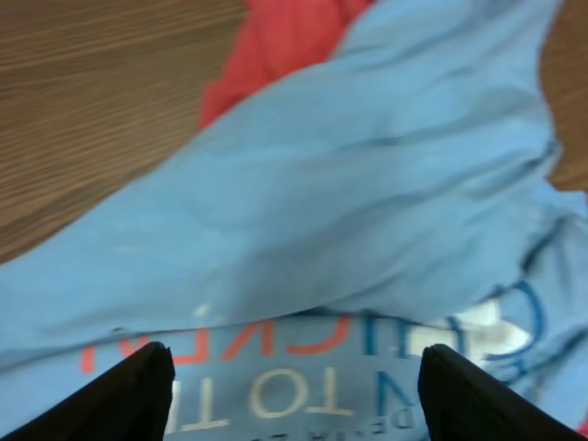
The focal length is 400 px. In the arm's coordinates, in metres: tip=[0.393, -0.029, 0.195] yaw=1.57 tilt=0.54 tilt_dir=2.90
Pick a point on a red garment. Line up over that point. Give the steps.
Red garment: pixel (292, 31)
Going straight down, the gripper lands at: (258, 293)
Gap right in the picture ≈ 0.023 m
Gap up in the picture ≈ 0.204 m
Picture right, in the arm's axes = (cos(yaw), sin(yaw)) = (cos(1.57), sin(1.57)) = (0.001, 1.000)
Picture up, in the arm's axes = (-sin(yaw), cos(yaw)) = (-1.000, 0.001)
Move = gap right × picture right + gap up × picture up = 0.023 × (0.001, 1.000) + 0.204 × (-1.000, 0.001) = (-0.204, 0.023) m
Goal = tip + move = (0.393, -0.029) + (-0.204, 0.023) = (0.189, -0.006) m
Distance to move = √((-0.204)² + 0.023²) = 0.205 m
Lined up before moving (within 0.02 m)? 0.205 ≥ 0.02, so no
